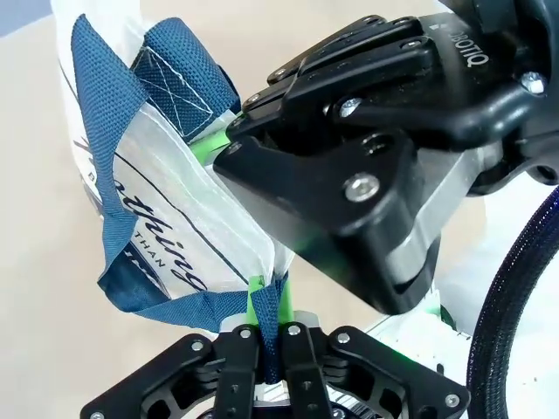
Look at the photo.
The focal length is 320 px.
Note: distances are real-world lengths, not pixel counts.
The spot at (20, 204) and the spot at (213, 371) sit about 34.4 cm from each other.
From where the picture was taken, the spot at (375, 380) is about 8.6 cm away.
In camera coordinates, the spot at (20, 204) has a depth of 28.2 cm.
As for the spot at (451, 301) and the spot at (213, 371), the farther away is the spot at (451, 301).
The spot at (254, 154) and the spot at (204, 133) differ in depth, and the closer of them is the spot at (254, 154).
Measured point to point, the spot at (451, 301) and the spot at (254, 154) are 90.7 cm apart.
